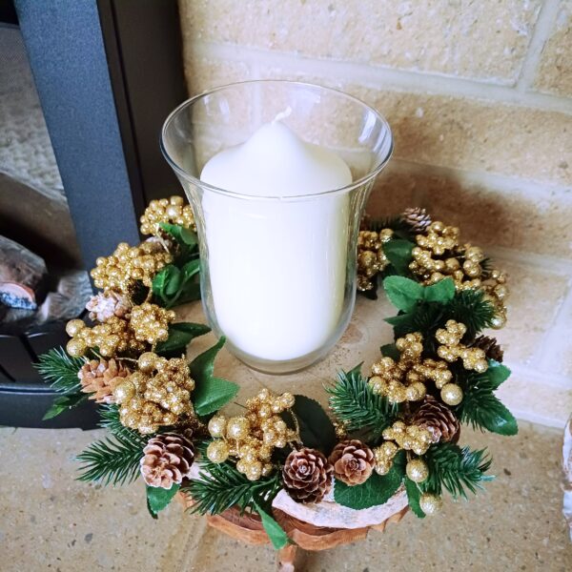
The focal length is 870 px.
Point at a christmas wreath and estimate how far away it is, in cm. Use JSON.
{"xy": [286, 425], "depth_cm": 53.9}
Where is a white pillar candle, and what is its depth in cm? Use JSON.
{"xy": [276, 244], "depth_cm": 52.3}
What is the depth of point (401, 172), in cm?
71.3
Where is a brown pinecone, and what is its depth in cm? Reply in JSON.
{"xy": [167, 459], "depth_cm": 52.6}
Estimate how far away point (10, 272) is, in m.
0.789
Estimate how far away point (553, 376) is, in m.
0.807
